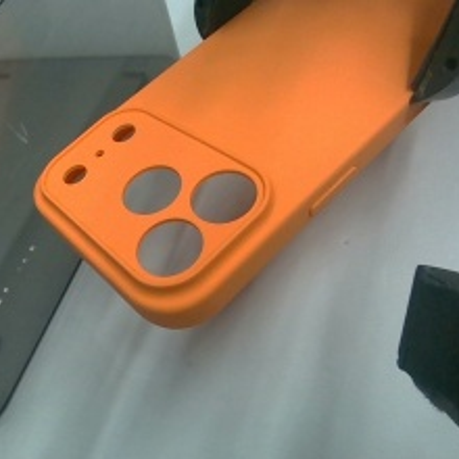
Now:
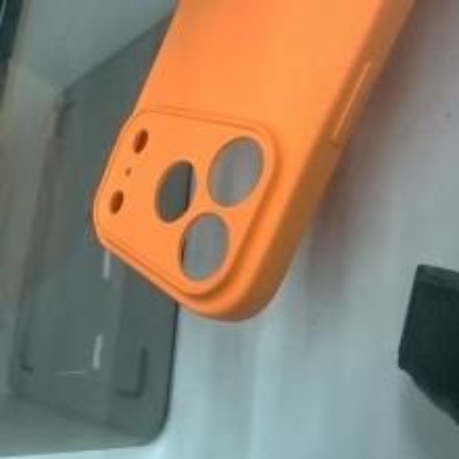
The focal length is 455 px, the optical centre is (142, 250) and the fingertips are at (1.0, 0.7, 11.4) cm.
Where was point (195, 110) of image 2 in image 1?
[195, 131]
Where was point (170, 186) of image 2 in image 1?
[144, 183]
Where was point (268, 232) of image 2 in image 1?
[238, 258]
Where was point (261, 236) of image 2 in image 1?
[234, 257]
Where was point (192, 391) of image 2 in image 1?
[42, 395]
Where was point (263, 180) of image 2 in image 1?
[253, 212]
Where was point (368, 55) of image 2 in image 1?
[355, 162]
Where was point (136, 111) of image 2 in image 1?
[126, 107]
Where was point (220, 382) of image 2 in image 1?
[76, 395]
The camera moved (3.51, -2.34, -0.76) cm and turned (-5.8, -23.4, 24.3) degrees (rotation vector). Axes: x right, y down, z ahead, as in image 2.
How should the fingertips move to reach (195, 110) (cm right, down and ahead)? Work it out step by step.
In image 1: (195, 131)
Lens distortion: small
Corrected for the turn = (195, 131) rotated by (5.8, 23.4, -24.3) degrees = (327, 7)
Shift in x = 327 − 195 = 132 px
Pixels from centre = 327 − 142 = 185 px
Depth = (focal length × move right − pixels from centre × move ahead) / shift = (455 × 3.51 − 185 × (-0.76)) / 132 = (1597.05 − (-140.6)) / 132 = 1737.65 / 132 = 13.2 cm
Right of the camera = (x − centre x) × depth / focal length = (195 − 142) × 13.2 / 455 = 1.5 cm
Down from the camera = (y − centre y) × depth / focal length = (110 − 250) × 13.2 / 455 = -4.1 cm
From the fingertips = (right, down, depth) − fingertips = (1.5, -4.1, 13.2) − (1.0, 0.7, 11.4) = (0.5, -4.8, 1.8) cm
Between the fingers? no
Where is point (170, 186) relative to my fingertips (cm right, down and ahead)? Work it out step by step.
In image 1: (144, 183)
Lens distortion: small
Corrected for the turn = (144, 183) rotated by (5.8, 23.4, -24.3) degrees = (295, 93)
Shift in x = 295 − 170 = 125 px
Pixels from centre = 295 − 142 = 153 px
Depth = (focal length × move right − pixels from centre × move ahead) / shift = (455 × 3.51 − 153 × (-0.76)) / 125 = (1597.05 − (-116.28)) / 125 = 1713.33 / 125 = 13.7 cm
Right of the camera = (x − centre x) × depth / focal length = (170 − 142) × 13.7 / 455 = 0.8 cm
Down from the camera = (y − centre y) × depth / focal length = (186 − 250) × 13.7 / 455 = -1.9 cm
From the fingertips = (right, down, depth) − fingertips = (0.8, -1.9, 13.7) − (1.0, 0.7, 11.4) = (-0.2, -2.6, 2.3) cm
Between the fingers? no
